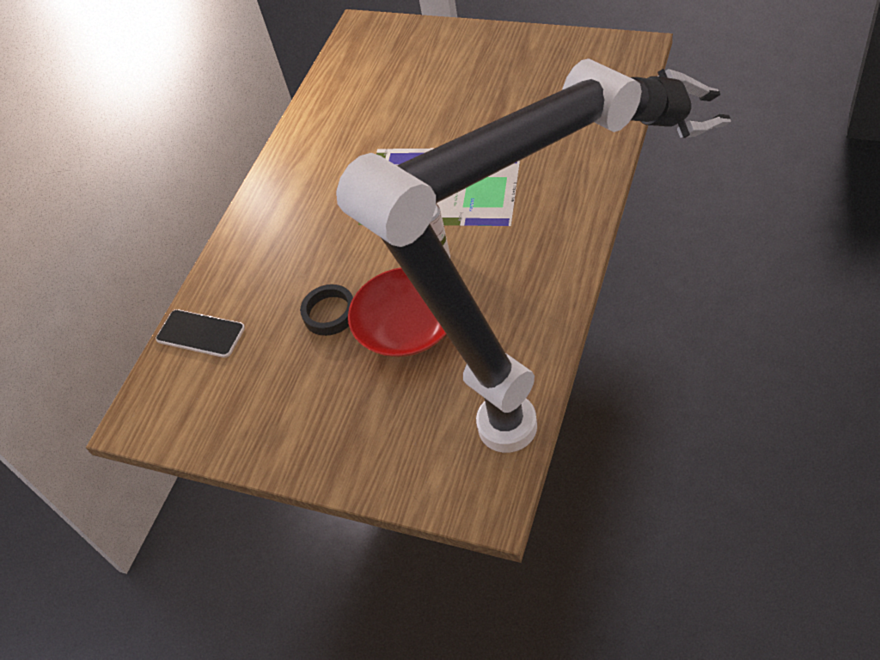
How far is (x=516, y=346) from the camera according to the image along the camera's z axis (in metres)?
1.625

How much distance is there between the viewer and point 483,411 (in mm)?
1518

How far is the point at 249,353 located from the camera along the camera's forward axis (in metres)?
1.703

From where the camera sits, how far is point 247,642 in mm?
2108

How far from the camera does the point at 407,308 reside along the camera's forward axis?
5.595 feet

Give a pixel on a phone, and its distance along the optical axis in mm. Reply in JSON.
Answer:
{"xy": [200, 333], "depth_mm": 1738}

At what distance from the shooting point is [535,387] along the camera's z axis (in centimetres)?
157.1

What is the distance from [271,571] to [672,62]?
197.5cm

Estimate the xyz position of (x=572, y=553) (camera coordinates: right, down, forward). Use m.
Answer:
(0.293, 0.492, 2.117)

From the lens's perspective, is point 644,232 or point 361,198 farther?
point 644,232

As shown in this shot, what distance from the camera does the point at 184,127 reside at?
2.167m

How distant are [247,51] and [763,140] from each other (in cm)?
147.4

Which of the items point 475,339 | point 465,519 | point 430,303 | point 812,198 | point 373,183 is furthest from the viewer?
point 812,198

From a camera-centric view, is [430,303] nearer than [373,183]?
No

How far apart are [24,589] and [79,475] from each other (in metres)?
0.449

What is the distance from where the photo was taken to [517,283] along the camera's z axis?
1706mm

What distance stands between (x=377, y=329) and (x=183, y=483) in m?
0.948

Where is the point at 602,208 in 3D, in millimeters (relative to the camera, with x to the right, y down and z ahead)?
(303, -226, 1781)
